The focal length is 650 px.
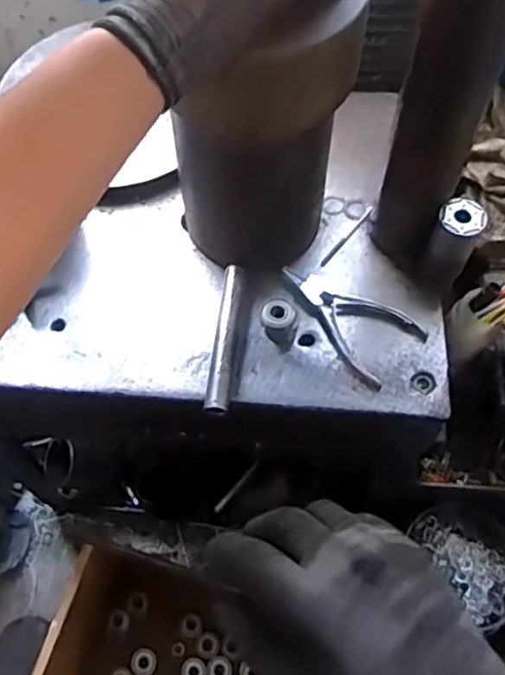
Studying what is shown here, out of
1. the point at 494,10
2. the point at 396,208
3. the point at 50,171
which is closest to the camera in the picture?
the point at 50,171

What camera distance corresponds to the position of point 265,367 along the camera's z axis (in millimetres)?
565

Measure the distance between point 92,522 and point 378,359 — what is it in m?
0.559

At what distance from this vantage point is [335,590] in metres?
0.297

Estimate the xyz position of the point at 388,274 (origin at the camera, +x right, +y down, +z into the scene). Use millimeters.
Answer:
(125, -58, 610)

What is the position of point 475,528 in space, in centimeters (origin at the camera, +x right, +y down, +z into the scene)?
(25.1, 21.4, 76.0)

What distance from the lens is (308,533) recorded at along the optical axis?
1.090ft

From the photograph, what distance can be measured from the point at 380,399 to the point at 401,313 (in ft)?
0.262

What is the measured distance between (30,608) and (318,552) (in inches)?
28.03

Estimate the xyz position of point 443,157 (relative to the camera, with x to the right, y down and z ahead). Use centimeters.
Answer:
(14.7, -14.0, 51.0)

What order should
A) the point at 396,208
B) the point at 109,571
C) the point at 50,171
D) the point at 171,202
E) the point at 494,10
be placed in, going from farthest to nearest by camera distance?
the point at 109,571
the point at 171,202
the point at 396,208
the point at 494,10
the point at 50,171

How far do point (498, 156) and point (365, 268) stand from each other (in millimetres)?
243

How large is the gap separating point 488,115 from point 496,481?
481 mm

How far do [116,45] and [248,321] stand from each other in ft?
1.007

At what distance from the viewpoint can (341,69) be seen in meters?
0.424

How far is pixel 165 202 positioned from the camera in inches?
25.72

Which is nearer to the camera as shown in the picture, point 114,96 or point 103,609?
point 114,96

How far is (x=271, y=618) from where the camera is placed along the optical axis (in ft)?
1.022

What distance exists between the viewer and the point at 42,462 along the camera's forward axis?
916 millimetres

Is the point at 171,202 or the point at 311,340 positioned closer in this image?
the point at 311,340

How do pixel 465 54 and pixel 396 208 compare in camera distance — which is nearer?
pixel 465 54

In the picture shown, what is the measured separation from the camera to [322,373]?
0.562 metres

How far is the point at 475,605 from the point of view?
71.9 centimetres
